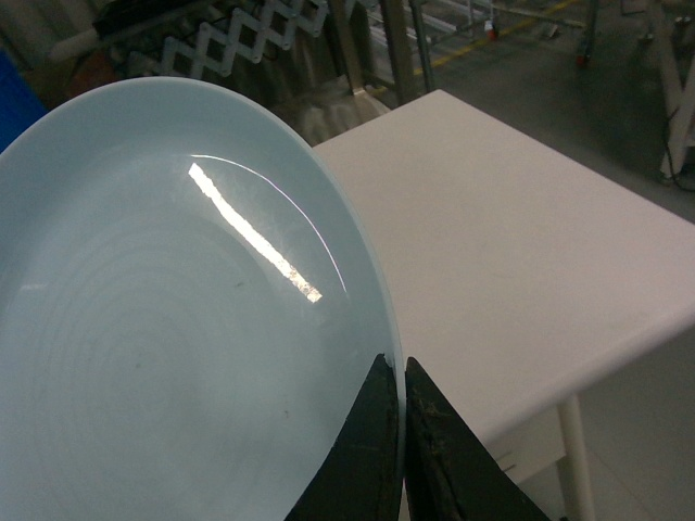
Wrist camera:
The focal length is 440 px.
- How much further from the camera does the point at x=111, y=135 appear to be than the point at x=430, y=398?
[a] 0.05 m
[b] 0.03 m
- a
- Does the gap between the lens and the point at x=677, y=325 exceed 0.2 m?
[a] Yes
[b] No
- a
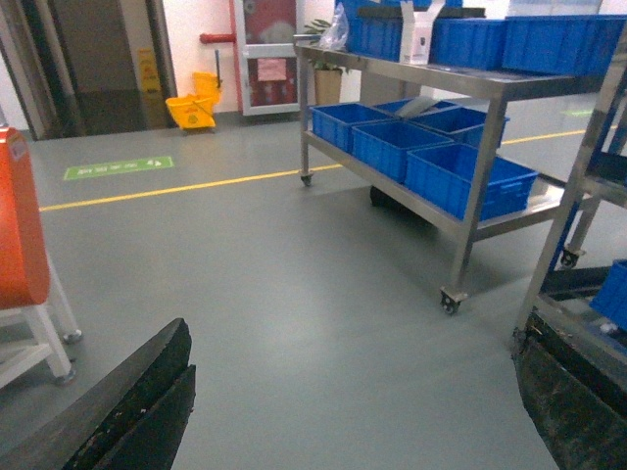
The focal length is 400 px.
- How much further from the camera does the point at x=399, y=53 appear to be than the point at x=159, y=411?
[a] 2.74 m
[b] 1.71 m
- b
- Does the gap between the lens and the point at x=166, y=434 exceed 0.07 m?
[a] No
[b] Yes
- b
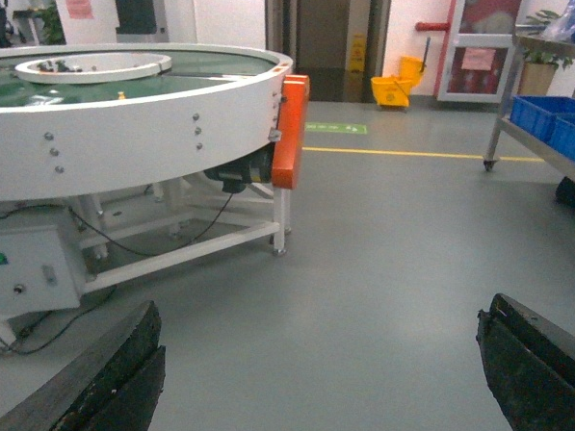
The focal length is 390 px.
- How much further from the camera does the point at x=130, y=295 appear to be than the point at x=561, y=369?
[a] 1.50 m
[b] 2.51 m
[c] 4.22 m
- a
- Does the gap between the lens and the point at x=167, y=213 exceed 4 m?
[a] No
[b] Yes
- a
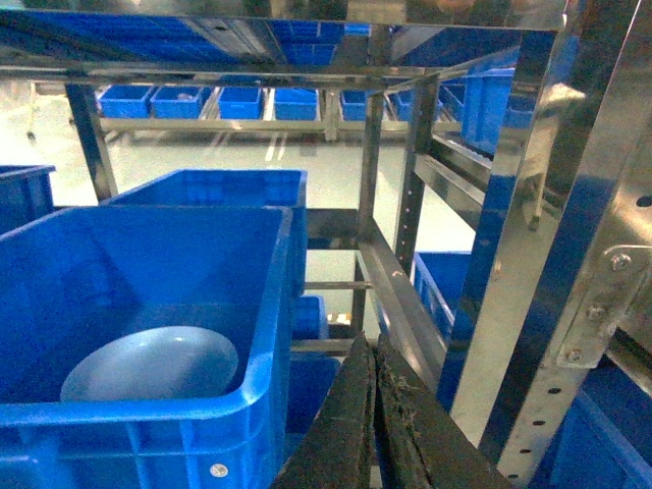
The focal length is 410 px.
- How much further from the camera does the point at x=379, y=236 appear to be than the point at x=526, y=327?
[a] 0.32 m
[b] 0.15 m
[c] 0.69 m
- c
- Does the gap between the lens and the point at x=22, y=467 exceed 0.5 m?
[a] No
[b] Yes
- a
